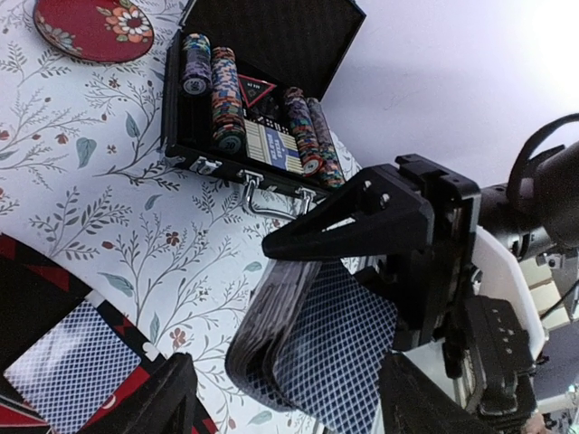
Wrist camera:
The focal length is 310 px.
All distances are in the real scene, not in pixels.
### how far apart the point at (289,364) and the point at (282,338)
~1.5 cm.

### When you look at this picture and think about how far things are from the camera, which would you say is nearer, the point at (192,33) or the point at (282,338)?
The point at (282,338).

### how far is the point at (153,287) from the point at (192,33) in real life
~32.6 cm.

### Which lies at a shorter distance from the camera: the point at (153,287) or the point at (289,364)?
The point at (289,364).

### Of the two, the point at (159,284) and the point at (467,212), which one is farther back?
The point at (159,284).

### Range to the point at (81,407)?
~14.6 cm.

